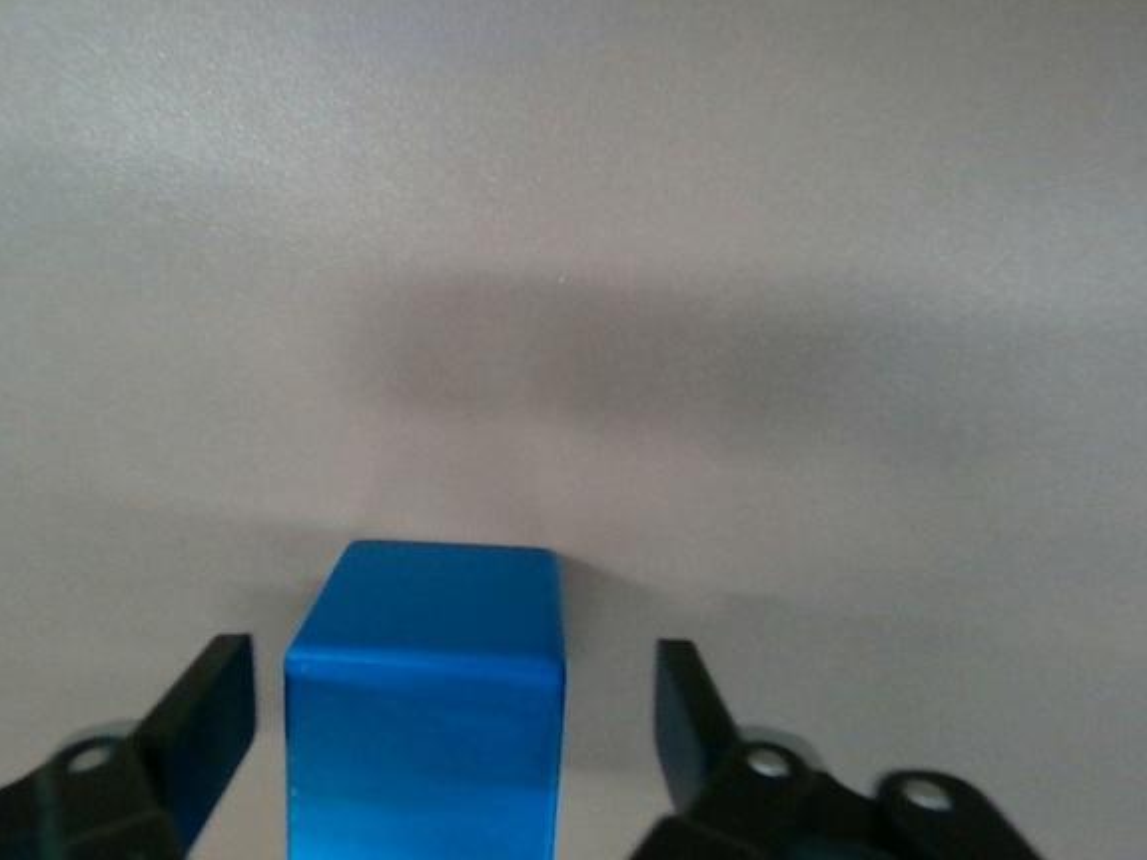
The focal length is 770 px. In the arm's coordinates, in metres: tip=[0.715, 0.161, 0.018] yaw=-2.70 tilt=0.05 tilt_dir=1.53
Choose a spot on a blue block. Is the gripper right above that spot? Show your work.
Blue block: pixel (425, 661)
Spot straight below the gripper: (462, 665)
Offset right in the image ~ -0.004 m
Offset up in the image ~ 0.017 m
Image right, in the arm's axes = (cos(yaw), sin(yaw)) = (cos(-2.70), sin(-2.70)) = (-0.904, -0.427)
Image up, in the arm's axes = (-sin(yaw), cos(yaw)) = (0.427, -0.904)
Move = offset right * image right + offset up * image up = -0.004 * (-0.904, -0.427) + 0.017 * (0.427, -0.904) = (0.011, -0.014) m
New position = tip + move = (0.715, 0.161) + (0.011, -0.014) = (0.726, 0.147) m
Distance to move = sqrt(0.011**2 + (-0.014)**2) = 0.018 m
Lined up (within 0.02 m)? 0.018 < 0.02, so yes
